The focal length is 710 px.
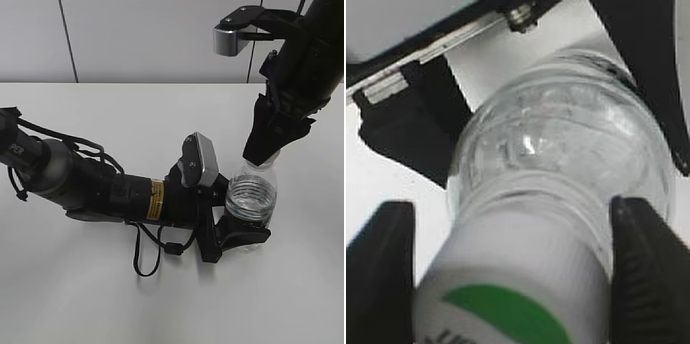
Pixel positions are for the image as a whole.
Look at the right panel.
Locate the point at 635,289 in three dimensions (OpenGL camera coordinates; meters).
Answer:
(0.016, -0.016, -0.101)

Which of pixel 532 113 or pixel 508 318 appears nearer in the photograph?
pixel 508 318

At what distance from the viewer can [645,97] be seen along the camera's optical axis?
0.698 ft

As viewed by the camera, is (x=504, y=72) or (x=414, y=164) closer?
(x=414, y=164)

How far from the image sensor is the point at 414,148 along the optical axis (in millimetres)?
217

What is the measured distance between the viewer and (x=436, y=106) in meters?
0.22

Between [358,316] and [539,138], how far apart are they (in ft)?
0.28

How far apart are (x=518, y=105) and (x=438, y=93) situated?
0.203 ft

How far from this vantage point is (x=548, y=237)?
4.47 inches

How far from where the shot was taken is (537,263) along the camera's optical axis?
0.362 ft

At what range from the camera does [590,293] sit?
0.369 feet

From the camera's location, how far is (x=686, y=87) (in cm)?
27.7

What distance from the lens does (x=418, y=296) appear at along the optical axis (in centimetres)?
11.6

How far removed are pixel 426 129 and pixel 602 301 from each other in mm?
112

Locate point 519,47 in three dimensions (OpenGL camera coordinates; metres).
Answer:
(0.001, 0.050, -0.283)

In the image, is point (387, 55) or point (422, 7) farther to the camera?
point (387, 55)

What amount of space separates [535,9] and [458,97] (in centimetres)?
5.5
